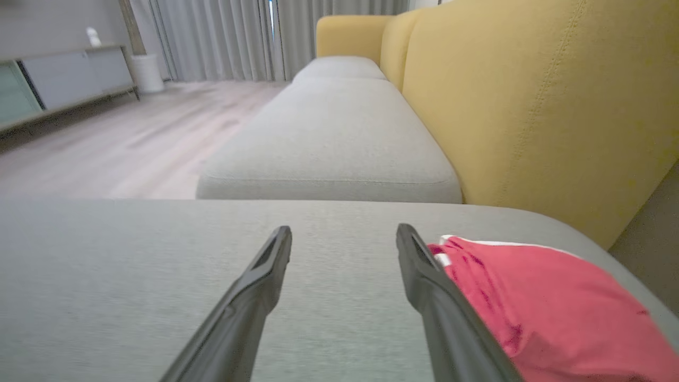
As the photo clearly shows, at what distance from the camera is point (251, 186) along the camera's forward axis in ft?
1.679

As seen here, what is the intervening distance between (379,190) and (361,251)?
0.246m

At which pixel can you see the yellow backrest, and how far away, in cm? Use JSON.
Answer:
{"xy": [530, 105], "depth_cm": 39.1}

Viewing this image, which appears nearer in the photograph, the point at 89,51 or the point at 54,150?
the point at 54,150

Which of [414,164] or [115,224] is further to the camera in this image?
[414,164]

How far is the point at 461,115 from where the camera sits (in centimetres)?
58.9

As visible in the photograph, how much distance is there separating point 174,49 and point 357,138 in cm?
368.3

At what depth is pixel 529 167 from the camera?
0.429m

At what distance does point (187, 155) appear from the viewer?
4.629 feet

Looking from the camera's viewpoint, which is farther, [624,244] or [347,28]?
[347,28]

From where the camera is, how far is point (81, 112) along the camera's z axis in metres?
2.179

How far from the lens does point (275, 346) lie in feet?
0.626

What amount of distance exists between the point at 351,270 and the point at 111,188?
135.9cm

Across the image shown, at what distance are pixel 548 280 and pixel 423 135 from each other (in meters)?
0.535

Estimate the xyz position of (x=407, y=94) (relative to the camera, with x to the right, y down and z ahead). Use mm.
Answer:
(309, -545, 1199)

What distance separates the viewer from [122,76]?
2252 mm

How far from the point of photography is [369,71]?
5.137 feet

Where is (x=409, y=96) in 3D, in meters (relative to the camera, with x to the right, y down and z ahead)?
(0.305, -0.512, 1.147)
